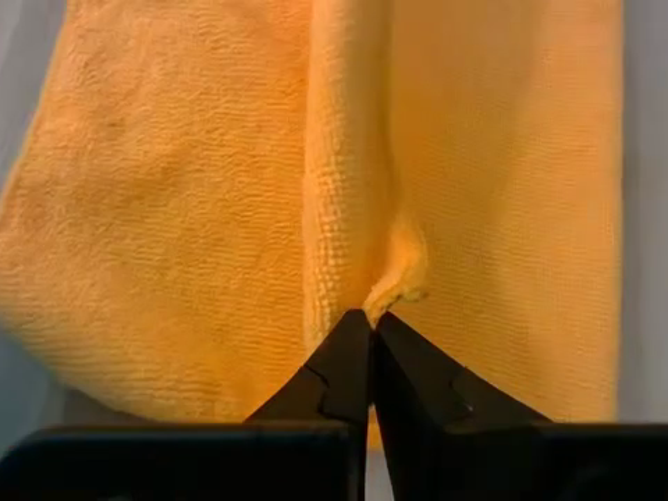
distance camera to the point at (x=21, y=384)	13.2 cm
depth reading for the point at (x=437, y=192)	15.5 cm
the point at (x=252, y=267) or the point at (x=490, y=102) farther away	the point at (x=490, y=102)
